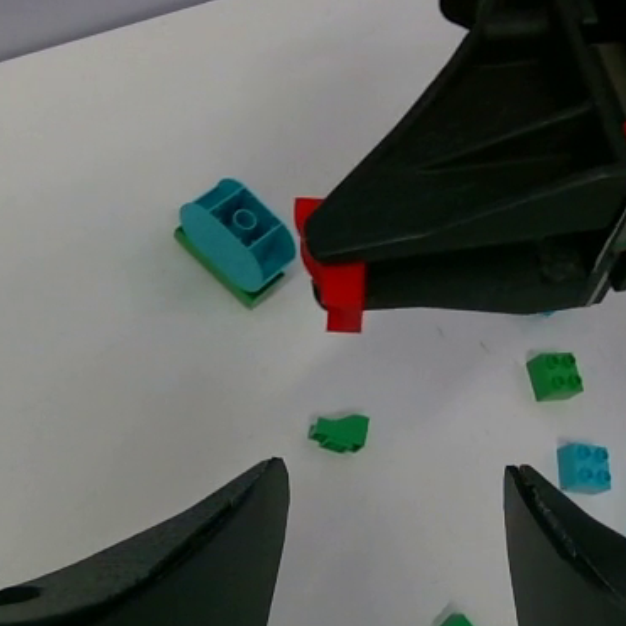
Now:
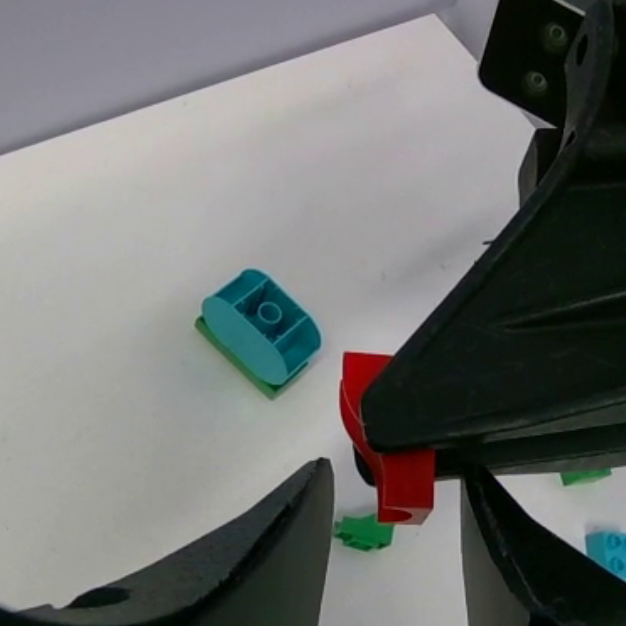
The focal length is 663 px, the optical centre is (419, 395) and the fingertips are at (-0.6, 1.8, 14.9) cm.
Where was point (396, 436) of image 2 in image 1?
[331, 247]
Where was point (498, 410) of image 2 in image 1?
[411, 226]
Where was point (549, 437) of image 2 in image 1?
[457, 257]
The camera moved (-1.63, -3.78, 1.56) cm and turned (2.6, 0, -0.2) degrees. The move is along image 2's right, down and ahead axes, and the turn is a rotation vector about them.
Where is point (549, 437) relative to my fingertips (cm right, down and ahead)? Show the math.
Match in image 1: (457, 257)
Lens distortion: small
Corrected for the turn = (457, 257) rotated by (-2.6, 0, 0.2) degrees = (457, 288)
Disparity in y = 288 - 437 = -149 px
Pixels from centre = 288 - 395 = -107 px
Depth = (focal length * move down - pixels from centre * move ahead) / disparity = (663 * (-3.78) - (-107) * 1.56) / (-149) = (-2506.14 - (-166.92)) / (-149) = -2339.22 / (-149) = 15.7 cm
Right of the camera = (x - centre x) * depth / focal length = (549 - 419) * 15.7 / 663 = 3.1 cm
Down from the camera = (y - centre y) * depth / focal length = (437 - 395) * 15.7 / 663 = 1.0 cm
Offset = (right, down, depth) - fingertips = (3.1, 1.0, 15.7) - (-0.6, 1.8, 14.9) = (3.7, -0.8, 0.8) cm
Is that point where the fingertips would close? maybe
